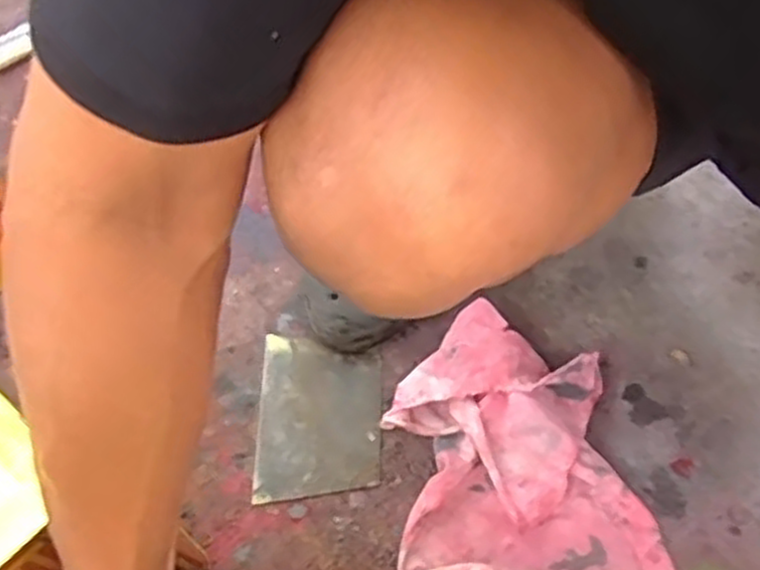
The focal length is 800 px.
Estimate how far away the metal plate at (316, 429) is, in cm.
65.5
